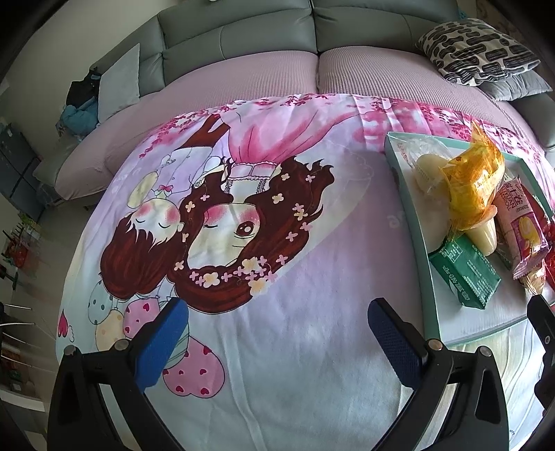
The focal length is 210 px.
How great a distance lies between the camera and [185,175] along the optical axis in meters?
0.269

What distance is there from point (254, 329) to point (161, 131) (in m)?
0.449

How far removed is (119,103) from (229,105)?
97.8 centimetres

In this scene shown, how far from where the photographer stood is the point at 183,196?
0.255 metres

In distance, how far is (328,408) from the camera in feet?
0.400

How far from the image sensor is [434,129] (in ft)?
0.763

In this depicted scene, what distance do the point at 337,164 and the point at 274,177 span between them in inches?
3.01

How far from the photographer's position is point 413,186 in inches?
7.64

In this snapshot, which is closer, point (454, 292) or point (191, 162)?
point (454, 292)

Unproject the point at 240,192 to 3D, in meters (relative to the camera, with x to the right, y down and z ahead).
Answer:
(-0.042, -0.054, 0.245)

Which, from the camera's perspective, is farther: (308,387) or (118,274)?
(118,274)

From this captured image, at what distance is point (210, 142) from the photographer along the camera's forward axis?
292mm

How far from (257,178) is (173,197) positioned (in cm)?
11.5

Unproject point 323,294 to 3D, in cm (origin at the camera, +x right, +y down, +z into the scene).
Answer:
(3.9, 4.6, 17.0)

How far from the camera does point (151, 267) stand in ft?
0.706

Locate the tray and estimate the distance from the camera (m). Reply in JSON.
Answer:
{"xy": [406, 194], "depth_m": 0.174}

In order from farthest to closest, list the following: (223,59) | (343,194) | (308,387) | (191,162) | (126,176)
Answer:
(223,59), (126,176), (191,162), (343,194), (308,387)

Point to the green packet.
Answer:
(464,273)

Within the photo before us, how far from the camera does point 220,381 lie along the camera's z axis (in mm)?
147
